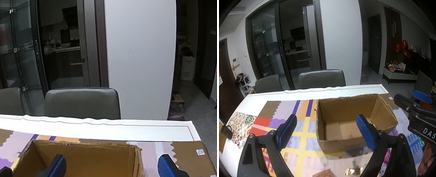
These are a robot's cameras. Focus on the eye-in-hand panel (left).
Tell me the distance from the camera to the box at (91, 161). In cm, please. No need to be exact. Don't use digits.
twenty-eight centimetres

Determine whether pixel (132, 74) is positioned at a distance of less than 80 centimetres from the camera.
no

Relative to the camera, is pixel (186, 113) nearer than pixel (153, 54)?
no

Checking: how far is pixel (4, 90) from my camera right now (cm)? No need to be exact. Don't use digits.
eighty centimetres

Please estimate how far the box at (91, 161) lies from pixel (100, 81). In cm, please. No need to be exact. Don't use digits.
one hundred nineteen centimetres

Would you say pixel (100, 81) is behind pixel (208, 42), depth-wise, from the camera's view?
no

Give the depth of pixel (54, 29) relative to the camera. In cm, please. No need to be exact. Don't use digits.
three hundred forty-three centimetres

